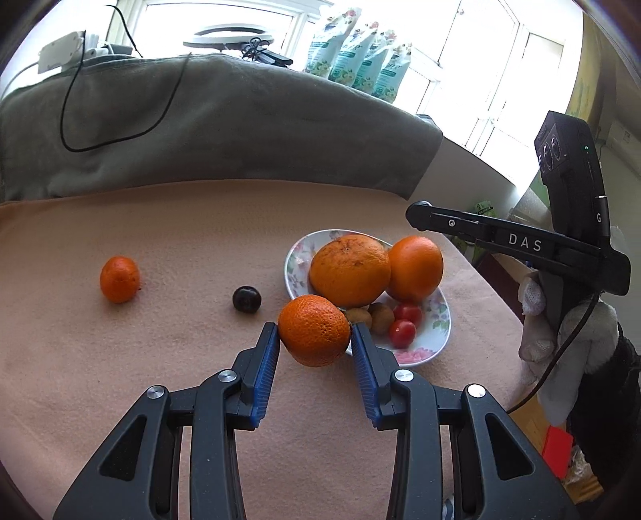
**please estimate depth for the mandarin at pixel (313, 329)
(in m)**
0.102 meters

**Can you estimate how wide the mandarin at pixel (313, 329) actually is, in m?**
0.030 meters

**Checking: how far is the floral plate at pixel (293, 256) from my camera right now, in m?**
0.233 meters

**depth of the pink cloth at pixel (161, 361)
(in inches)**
5.8 inches

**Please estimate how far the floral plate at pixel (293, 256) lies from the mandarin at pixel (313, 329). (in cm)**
13.7 centimeters

